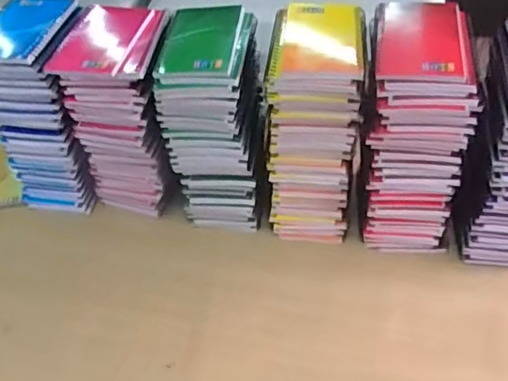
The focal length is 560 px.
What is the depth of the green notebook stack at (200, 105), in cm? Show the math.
Opposite edges: (207, 7), (205, 226)
Actual size ≈ 26.4 cm
Apparent size = √((207 − 205)² + (226 − 7)²) = 219 px
Distance = focal length × actual size ÷ apparent size = 560 × 26.4 ÷ 219 = 67.5 cm
